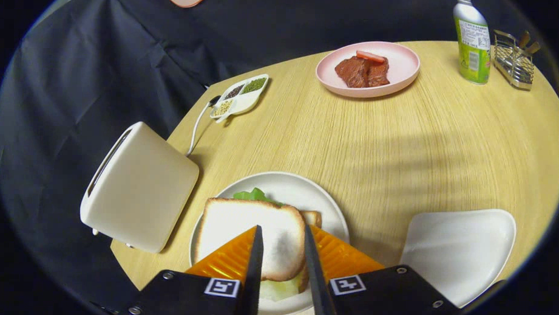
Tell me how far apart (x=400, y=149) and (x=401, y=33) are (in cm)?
43.4

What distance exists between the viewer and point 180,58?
80.9 cm

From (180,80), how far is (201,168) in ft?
2.54

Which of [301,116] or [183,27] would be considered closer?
[301,116]

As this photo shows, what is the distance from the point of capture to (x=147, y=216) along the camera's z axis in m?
0.25

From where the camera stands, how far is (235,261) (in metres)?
0.10

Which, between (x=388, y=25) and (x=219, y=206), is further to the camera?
(x=388, y=25)

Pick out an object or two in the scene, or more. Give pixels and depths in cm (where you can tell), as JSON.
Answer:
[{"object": "green bottle", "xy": [471, 40]}, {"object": "greens", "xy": [254, 195]}, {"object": "wire rack", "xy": [514, 60]}, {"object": "white tray", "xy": [458, 253]}, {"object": "pale wooden table", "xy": [403, 146], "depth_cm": 21.0}, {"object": "round white plate", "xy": [328, 207], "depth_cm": 19.3}]

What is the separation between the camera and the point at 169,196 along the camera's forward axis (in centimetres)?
29.2

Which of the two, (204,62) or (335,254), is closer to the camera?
(335,254)

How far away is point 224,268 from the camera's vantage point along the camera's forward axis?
0.09 metres

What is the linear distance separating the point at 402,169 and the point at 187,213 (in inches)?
13.51

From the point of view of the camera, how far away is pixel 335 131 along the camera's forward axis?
283mm

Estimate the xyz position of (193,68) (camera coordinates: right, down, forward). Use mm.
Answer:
(-445, -520, 864)

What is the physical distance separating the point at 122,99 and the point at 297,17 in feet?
2.90

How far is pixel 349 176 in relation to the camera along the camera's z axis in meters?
0.23

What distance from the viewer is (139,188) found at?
0.25m

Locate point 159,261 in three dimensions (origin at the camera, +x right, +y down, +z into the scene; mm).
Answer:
(-218, 221, 268)
